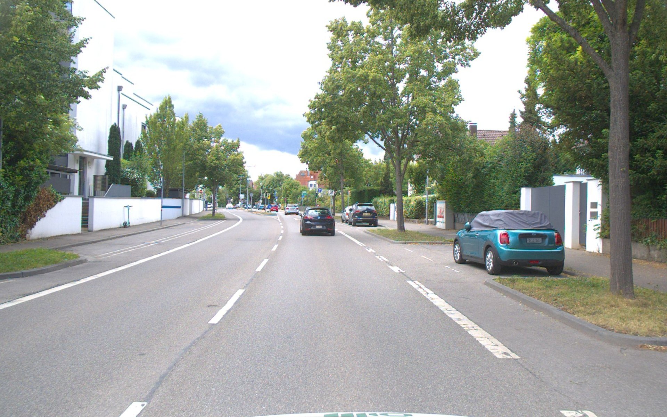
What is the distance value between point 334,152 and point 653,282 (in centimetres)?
4062

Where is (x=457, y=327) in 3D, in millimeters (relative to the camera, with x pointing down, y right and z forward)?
(1484, 1511, 7160)

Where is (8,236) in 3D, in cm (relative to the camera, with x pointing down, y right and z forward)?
(99, -1098, 1862)

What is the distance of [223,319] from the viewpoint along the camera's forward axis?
7.71 m

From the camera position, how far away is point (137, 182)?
36280mm

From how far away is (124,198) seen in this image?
31.9 meters

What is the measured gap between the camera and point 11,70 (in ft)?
38.7

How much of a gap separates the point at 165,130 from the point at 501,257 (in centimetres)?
4311

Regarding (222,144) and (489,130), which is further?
(489,130)

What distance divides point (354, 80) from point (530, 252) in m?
17.2

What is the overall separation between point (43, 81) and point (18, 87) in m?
0.59

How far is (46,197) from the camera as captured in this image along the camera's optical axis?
21207 mm

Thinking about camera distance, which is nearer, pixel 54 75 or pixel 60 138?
pixel 54 75

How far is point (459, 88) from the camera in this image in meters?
26.2

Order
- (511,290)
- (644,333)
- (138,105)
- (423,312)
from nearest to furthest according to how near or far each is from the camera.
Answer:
(644,333), (423,312), (511,290), (138,105)

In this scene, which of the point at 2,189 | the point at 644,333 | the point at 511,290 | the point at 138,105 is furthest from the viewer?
the point at 138,105

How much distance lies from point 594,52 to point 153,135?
153 ft

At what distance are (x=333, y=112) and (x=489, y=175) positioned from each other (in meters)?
7.82

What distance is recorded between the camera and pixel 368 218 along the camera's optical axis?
4030 centimetres

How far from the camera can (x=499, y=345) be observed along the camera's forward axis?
244 inches

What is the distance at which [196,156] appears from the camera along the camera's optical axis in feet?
176

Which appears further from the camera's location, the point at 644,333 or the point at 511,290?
the point at 511,290

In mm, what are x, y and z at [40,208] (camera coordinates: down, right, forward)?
(120, -11055, 20767)
